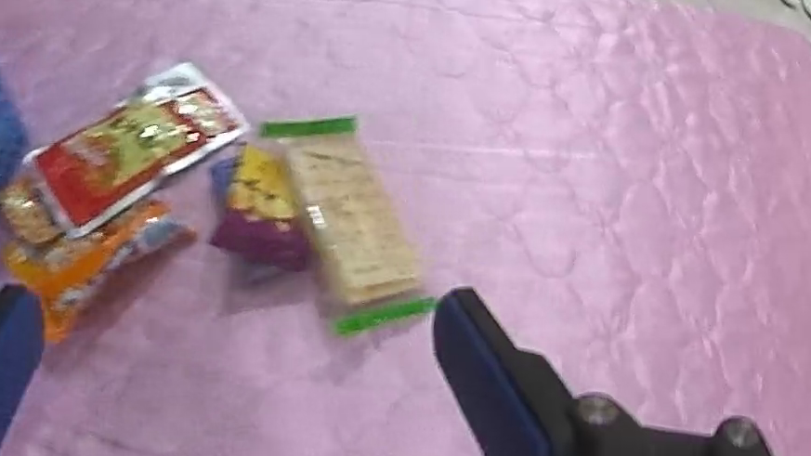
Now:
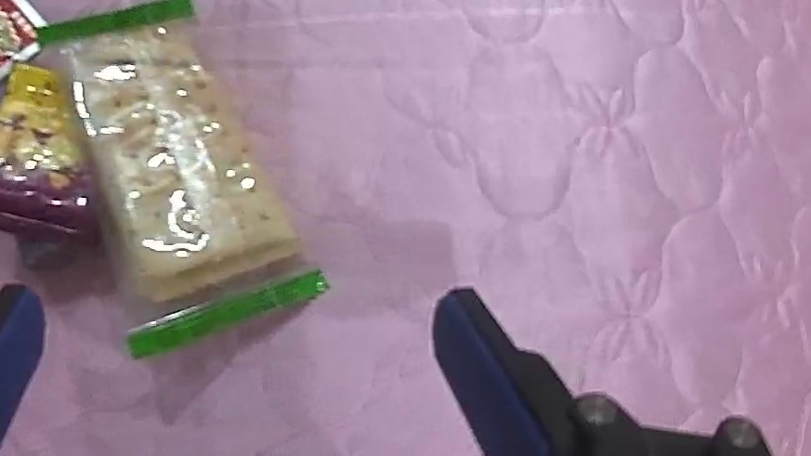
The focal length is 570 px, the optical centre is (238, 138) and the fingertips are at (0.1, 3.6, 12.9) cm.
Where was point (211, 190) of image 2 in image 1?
[378, 242]
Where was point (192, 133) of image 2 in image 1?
[365, 207]
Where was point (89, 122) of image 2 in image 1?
[306, 192]
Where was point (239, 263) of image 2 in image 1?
[393, 287]
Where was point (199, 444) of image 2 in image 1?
[355, 399]
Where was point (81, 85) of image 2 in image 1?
[298, 169]
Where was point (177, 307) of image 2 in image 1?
[358, 310]
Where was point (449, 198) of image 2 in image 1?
[507, 261]
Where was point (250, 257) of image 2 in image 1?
[398, 284]
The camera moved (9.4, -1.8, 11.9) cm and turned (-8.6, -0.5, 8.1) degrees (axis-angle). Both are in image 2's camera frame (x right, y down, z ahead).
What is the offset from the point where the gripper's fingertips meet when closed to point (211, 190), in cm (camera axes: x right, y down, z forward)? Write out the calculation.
In image 1: (378, 242)
Lens distortion: small
With the camera's turn undone = (378, 242) rotated by (8.6, 0.5, -8.1) degrees = (389, 135)
Shift in x = 389 - 211 = 178 px
Pixels from centre = 389 - 238 = 151 px
Depth = (focal length * move right - pixels from centre * move ahead) / shift = (570 * 9.4 - 151 * 11.9) / 178 = (5358 - 1796.9) / 178 = 3561.1 / 178 = 20.0 cm
Right of the camera = (x - centre x) * depth / focal length = (211 - 238) * 20.0 / 570 = -0.9 cm
Down from the camera = (y - centre y) * depth / focal length = (190 - 138) * 20.0 / 570 = 1.8 cm
Offset = (right, down, depth) - fingertips = (-0.9, 1.8, 20.0) - (0.1, 3.6, 12.9) = (-1.0, -1.8, 7.1) cm
Would closing now pinch that exact spot? no
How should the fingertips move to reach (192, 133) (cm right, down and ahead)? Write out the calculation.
In image 1: (365, 207)
Lens distortion: small
With the camera's turn undone = (365, 207) rotated by (8.6, 0.5, -8.1) degrees = (372, 103)
Shift in x = 372 - 192 = 180 px
Pixels from centre = 372 - 238 = 134 px
Depth = (focal length * move right - pixels from centre * move ahead) / shift = (570 * 9.4 - 134 * 11.9) / 180 = (5358 - 1594.6) / 180 = 3763.4 / 180 = 20.9 cm
Right of the camera = (x - centre x) * depth / focal length = (192 - 238) * 20.9 / 570 = -1.7 cm
Down from the camera = (y - centre y) * depth / focal length = (133 - 138) * 20.9 / 570 = -0.2 cm
Offset = (right, down, depth) - fingertips = (-1.7, -0.2, 20.9) - (0.1, 3.6, 12.9) = (-1.8, -3.8, 8.0) cm
Would closing now pinch that exact spot? no
